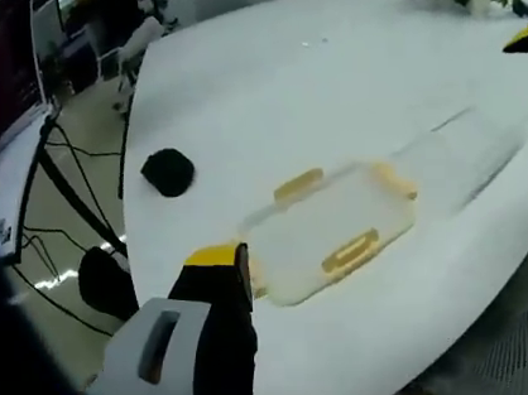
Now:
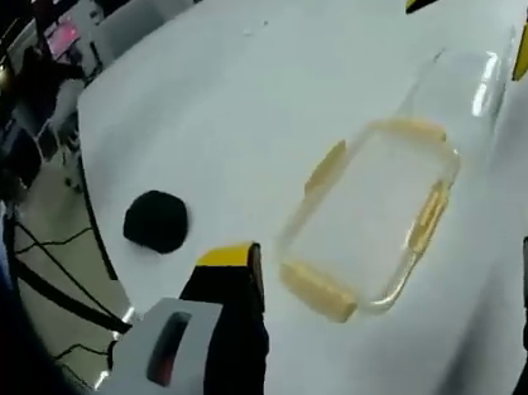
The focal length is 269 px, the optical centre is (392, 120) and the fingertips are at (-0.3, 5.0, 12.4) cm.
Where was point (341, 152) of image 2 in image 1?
[316, 176]
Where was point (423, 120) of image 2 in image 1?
[401, 174]
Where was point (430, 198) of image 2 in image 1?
[356, 240]
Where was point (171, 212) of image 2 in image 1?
[181, 169]
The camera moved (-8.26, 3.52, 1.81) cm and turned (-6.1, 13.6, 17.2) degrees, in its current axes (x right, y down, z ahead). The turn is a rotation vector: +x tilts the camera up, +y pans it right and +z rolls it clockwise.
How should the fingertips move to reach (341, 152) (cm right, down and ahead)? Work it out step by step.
Same point in image 1: (316, 176)
Lens distortion: small
With the camera's turn undone = (316, 176) rotated by (6.1, -13.6, -17.2) degrees = (262, 182)
Parallax in x = 262 − 341 = -79 px
Pixels from centre = 262 − 392 = -130 px
Depth = (focal length × move right − pixels from centre × move ahead) / parallax = (269 × (-8.26) − (-130) × 1.81) / (-79) = (-2221.94 − (-235.3)) / (-79) = -1986.64 / (-79) = 25.1 cm
Right of the camera = (x − centre x) × depth / focal length = (341 − 392) × 25.1 / 269 = -4.8 cm
Down from the camera = (y − centre y) × depth / focal length = (152 − 120) × 25.1 / 269 = 3.0 cm
From the fingertips = (right, down, depth) − fingertips = (-4.8, 3.0, 25.1) − (-0.3, 5.0, 12.4) = (-4.5, -2.0, 12.7) cm
Between the fingers? no
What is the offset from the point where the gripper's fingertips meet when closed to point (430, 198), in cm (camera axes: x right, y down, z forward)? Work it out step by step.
Same point in image 1: (356, 240)
Lens distortion: small
With the camera's turn undone = (356, 240) rotated by (6.1, -13.6, -17.2) degrees = (326, 227)
Parallax in x = 326 − 430 = -104 px
Pixels from centre = 326 − 392 = -66 px
Depth = (focal length × move right − pixels from centre × move ahead) / parallax = (269 × (-8.26) − (-66) × 1.81) / (-104) = (-2221.94 − (-119.46)) / (-104) = -2102.48 / (-104) = 20.2 cm
Right of the camera ≈ 3.0 cm
Down from the camera ≈ 6.1 cm
From the fingertips = (right, down, depth) − fingertips = (3.0, 6.1, 20.2) − (-0.3, 5.0, 12.4) = (3.3, 1.1, 7.8) cm
Between the fingers? no
